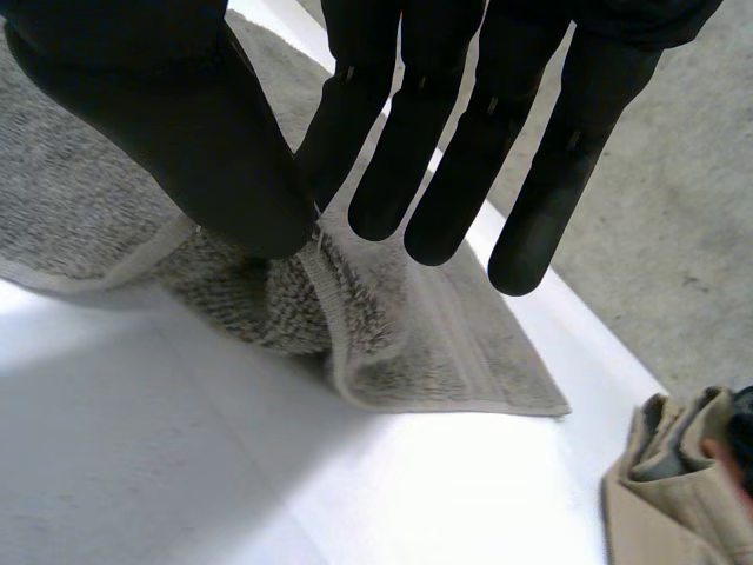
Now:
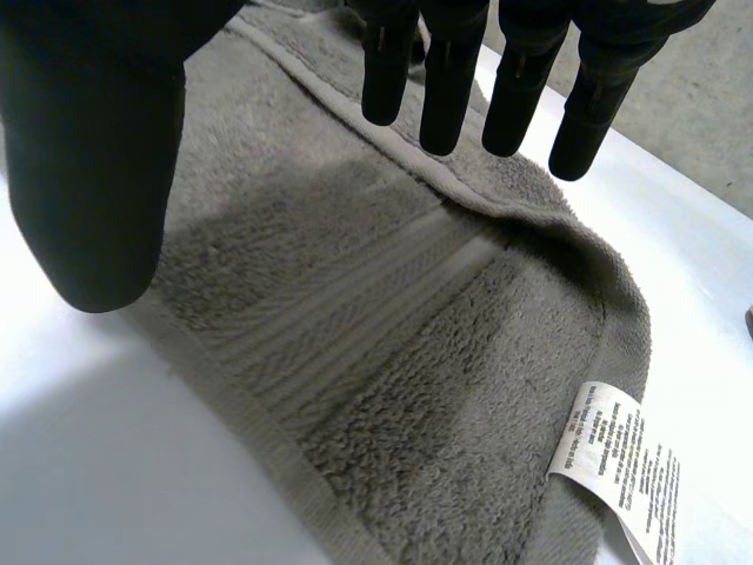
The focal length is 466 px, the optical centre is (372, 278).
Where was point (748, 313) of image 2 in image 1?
[603, 480]
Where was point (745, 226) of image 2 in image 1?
[624, 363]
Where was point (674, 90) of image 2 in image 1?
[583, 219]
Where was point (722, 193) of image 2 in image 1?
[611, 324]
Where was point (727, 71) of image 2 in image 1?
[628, 214]
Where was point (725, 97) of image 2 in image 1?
[624, 237]
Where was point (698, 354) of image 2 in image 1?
[538, 541]
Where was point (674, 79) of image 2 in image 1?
[585, 209]
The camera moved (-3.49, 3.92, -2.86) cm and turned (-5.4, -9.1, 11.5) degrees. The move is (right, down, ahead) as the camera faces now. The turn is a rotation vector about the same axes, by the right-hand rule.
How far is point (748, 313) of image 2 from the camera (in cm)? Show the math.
In image 1: (603, 480)
Lens distortion: small
Corrected for the turn = (603, 480) rotated by (5.4, 9.1, -11.5) degrees = (729, 387)
Disparity in y = 387 - 313 = 74 px
Pixels from centre = 387 - 278 = 109 px
Depth = (focal length × move down - pixels from centre × move ahead) / disparity = (466 × 3.92 - 109 × (-2.86)) / 74 = (1826.72 - (-311.74)) / 74 = 2138.46 / 74 = 28.9 cm
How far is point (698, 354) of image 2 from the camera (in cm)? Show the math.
In image 1: (538, 541)
Lens distortion: small
Corrected for the turn = (538, 541) rotated by (5.4, 9.1, -11.5) degrees = (665, 458)
Disparity in y = 458 - 354 = 104 px
Pixels from centre = 458 - 278 = 180 px
Depth = (focal length × move down - pixels from centre × move ahead) / disparity = (466 × 3.92 - 180 × (-2.86)) / 104 = (1826.72 - (-514.8)) / 104 = 2341.52 / 104 = 22.5 cm
